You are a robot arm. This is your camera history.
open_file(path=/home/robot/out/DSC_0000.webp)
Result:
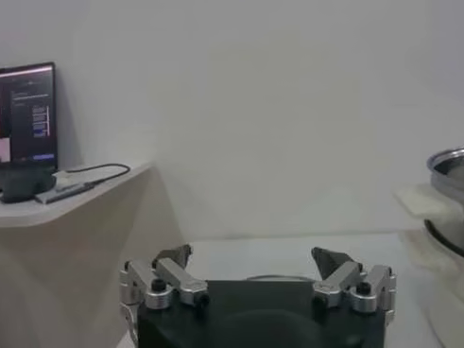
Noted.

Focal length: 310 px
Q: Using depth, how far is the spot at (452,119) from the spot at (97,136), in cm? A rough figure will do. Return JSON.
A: {"value_cm": 78}
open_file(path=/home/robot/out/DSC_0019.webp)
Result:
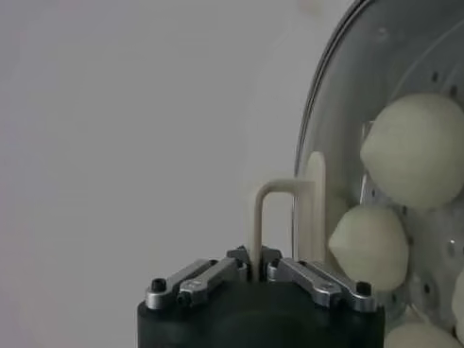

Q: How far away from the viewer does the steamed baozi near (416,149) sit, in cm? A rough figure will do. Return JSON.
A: {"value_cm": 19}
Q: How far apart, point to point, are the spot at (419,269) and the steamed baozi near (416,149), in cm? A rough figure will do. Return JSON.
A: {"value_cm": 11}
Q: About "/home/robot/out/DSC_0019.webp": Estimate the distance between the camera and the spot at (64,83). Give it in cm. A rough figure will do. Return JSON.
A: {"value_cm": 50}
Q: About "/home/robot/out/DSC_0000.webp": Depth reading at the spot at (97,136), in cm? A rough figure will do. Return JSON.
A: {"value_cm": 77}
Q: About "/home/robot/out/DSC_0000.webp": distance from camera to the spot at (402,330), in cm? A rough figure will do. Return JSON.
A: {"value_cm": 41}
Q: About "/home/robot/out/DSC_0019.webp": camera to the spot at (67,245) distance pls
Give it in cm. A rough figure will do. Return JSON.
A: {"value_cm": 52}
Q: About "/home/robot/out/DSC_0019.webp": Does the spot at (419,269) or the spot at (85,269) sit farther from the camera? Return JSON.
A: {"value": "spot at (85,269)"}
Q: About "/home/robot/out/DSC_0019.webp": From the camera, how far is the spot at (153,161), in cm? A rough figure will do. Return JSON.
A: {"value_cm": 52}
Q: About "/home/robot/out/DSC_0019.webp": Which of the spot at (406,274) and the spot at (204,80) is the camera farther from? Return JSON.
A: {"value": "spot at (204,80)"}
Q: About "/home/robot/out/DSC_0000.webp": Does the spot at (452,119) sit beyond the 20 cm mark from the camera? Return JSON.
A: {"value": true}
